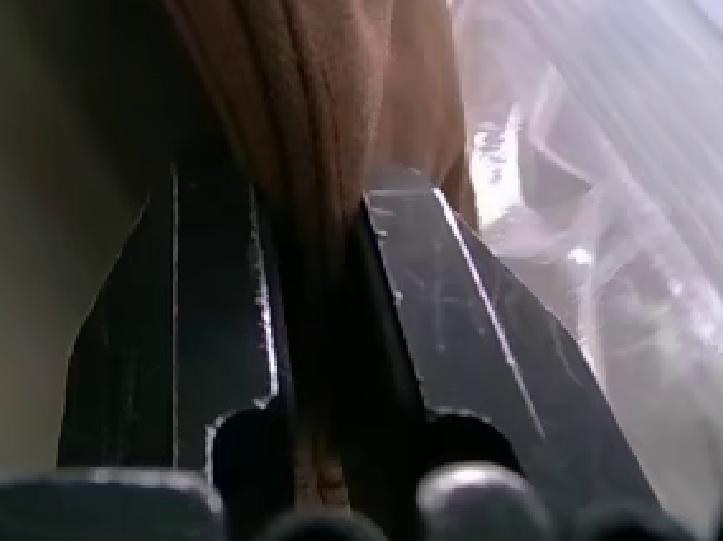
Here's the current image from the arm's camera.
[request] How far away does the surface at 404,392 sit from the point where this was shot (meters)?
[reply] 0.068 meters
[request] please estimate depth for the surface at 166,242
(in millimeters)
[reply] 73 millimeters
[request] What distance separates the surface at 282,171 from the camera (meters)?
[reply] 0.077 meters
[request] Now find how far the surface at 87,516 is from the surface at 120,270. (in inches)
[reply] 0.8 inches
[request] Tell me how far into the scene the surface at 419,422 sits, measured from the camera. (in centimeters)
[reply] 6.7 centimeters
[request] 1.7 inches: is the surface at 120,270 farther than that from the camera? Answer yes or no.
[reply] yes
